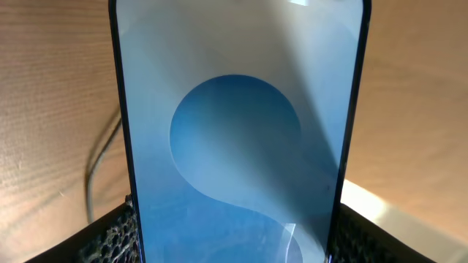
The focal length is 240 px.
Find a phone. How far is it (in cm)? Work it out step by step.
Pixel: (239, 69)
Edges: (123, 131), (350, 131)
Size in the image = 350 - 123 = 227 px
Real size: about 7.7 cm
Distance = focal length * real size / size in the image = 240 * 7.7 / 227 = 8.1 cm
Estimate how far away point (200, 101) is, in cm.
7.7
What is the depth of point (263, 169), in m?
0.083
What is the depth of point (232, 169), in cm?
8.3
